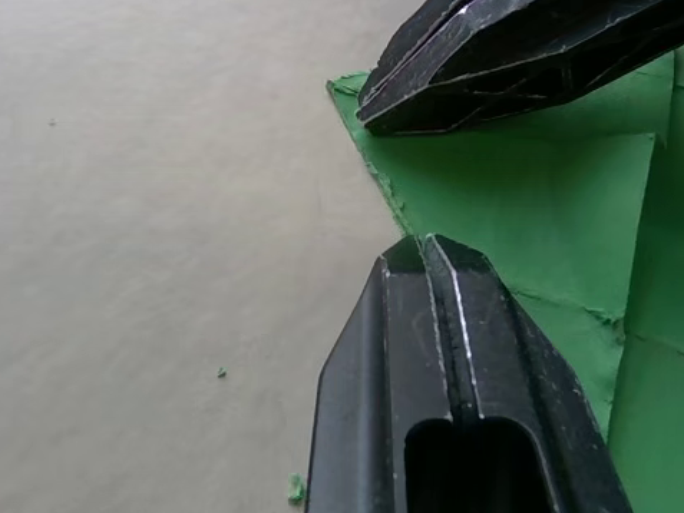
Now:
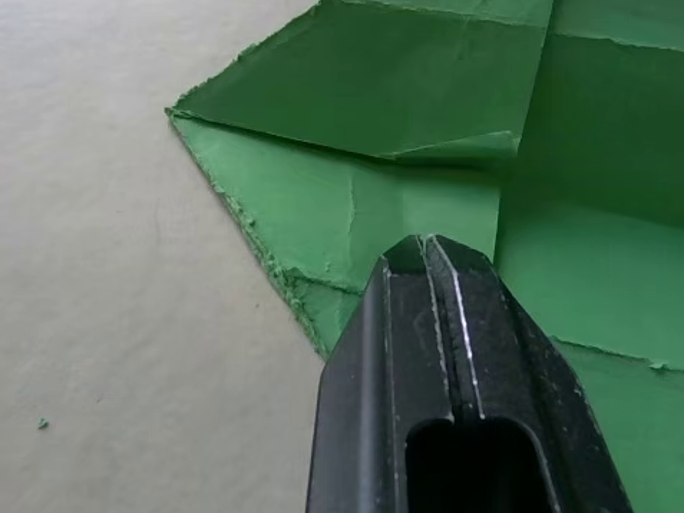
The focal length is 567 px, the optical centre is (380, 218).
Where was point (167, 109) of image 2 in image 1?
[328, 82]
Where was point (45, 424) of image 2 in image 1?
[223, 374]
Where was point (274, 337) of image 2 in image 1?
hidden
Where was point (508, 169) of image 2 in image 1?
[657, 177]
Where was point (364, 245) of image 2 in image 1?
[515, 239]
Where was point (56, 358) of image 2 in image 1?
[231, 315]
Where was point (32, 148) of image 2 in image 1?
[203, 110]
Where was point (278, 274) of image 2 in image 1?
hidden
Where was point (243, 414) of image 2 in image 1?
hidden
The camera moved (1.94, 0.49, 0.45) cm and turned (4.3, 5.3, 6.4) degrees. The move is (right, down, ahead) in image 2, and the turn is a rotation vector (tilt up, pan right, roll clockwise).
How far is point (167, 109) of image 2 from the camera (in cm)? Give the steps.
In image 1: (328, 82)
Lens distortion: small
Without the rotation = (328, 82) rotated by (-4.3, -5.3, -6.4) degrees = (263, 134)
Shift in x = 263 - 167 = 96 px
Pixels from centre = 263 - 380 = -117 px
Depth = (focal length × move right - pixels from centre × move ahead) / shift = (567 × 1.94 - (-117) × 0.45) / 96 = (1099.98 - (-52.65)) / 96 = 1152.63 / 96 = 12.0 cm
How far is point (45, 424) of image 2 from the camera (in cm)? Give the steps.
In image 1: (223, 374)
Lens distortion: small
Without the rotation = (223, 374) rotated by (-4.3, -5.3, -6.4) degrees = (182, 447)
Shift in x = 182 - 45 = 137 px
Pixels from centre = 182 - 380 = -198 px
Depth = (focal length × move right - pixels from centre × move ahead) / shift = (567 × 1.94 - (-198) × 0.45) / 137 = (1099.98 - (-89.1)) / 137 = 1189.08 / 137 = 8.7 cm
